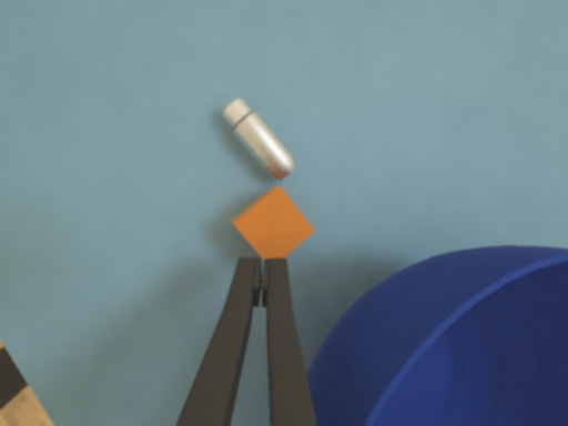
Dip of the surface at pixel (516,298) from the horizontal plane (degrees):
53
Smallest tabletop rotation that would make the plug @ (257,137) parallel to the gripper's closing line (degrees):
47
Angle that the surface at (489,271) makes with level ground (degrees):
89
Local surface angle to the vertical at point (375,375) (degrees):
1
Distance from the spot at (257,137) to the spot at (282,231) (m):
0.057
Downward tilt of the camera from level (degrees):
76
